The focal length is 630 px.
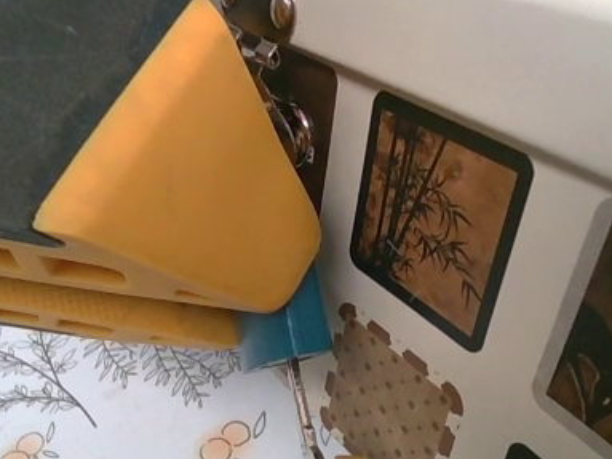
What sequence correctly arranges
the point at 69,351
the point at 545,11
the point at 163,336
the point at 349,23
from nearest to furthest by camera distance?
1. the point at 545,11
2. the point at 349,23
3. the point at 163,336
4. the point at 69,351

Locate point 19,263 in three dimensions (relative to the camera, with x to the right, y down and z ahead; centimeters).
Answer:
(-3.5, 0.4, 7.8)

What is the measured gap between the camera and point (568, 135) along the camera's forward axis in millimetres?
64

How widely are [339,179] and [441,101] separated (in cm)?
2.8

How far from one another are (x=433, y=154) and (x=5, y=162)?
0.050m

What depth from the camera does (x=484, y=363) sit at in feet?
0.280

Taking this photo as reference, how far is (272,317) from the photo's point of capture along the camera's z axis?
10.2 centimetres

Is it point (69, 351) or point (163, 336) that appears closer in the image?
point (163, 336)

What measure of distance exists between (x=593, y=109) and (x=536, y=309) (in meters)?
0.026

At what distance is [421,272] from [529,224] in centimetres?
2.2

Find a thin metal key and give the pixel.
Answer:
(307,418)

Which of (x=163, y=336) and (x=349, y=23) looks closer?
(x=349, y=23)

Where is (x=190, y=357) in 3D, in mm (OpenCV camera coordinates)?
(-39, 43, 211)

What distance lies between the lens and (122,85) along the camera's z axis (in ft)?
0.238

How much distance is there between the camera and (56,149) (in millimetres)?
68

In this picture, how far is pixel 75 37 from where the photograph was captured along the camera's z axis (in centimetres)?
7.2

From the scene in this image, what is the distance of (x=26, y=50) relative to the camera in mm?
70

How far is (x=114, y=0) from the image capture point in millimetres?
75
